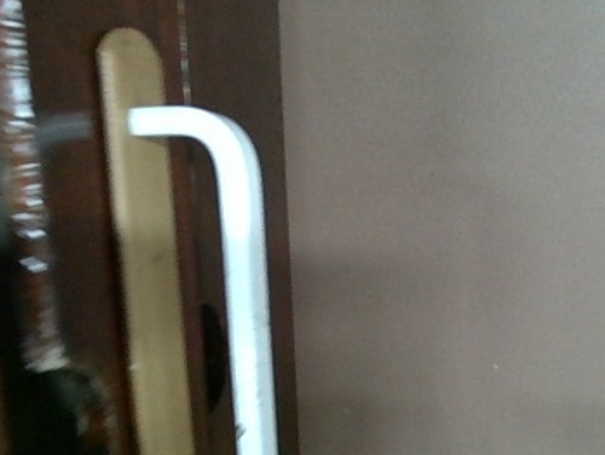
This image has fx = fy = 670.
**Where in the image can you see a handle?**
(247, 384)

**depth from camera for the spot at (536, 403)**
Approximately 12.3 inches.

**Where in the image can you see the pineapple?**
Can't see any pineapple.

